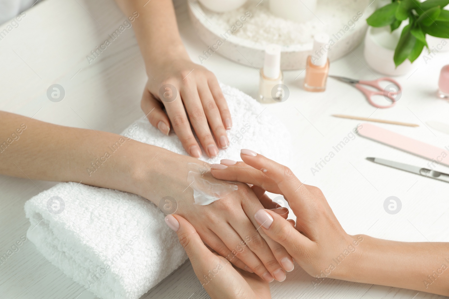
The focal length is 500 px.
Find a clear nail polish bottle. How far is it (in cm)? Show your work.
Position in the image: (270, 74)
Opposite edges: (266, 102), (275, 44)
Apparent size = sqrt((275 - 266)**2 + (102 - 44)**2) = 59 px
Real size ~ 6.5 cm
Depth = focal length * real size / apparent size = 500 * 6.5 / 59 = 55.1 cm
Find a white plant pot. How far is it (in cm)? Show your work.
Position in the image: (384, 51)
Opposite edges: (372, 27), (395, 75)
Apparent size = sqrt((395 - 372)**2 + (75 - 27)**2) = 53 px
Real size ~ 6.3 cm
Depth = focal length * real size / apparent size = 500 * 6.3 / 53 = 59.4 cm
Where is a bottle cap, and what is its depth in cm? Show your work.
Position in the image: (272, 61)
Opposite edges: (271, 78), (273, 44)
Apparent size = sqrt((273 - 271)**2 + (78 - 44)**2) = 34 px
Real size ~ 3.7 cm
Depth = focal length * real size / apparent size = 500 * 3.7 / 34 = 54.4 cm
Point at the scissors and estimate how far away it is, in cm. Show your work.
Position in the image: (376, 85)
Opposite edges: (329, 76), (399, 97)
Apparent size = sqrt((399 - 329)**2 + (97 - 76)**2) = 73 px
Real size ~ 8.4 cm
Depth = focal length * real size / apparent size = 500 * 8.4 / 73 = 57.5 cm
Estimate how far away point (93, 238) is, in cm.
42.2
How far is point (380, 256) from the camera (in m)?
0.45
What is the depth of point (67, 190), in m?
0.45
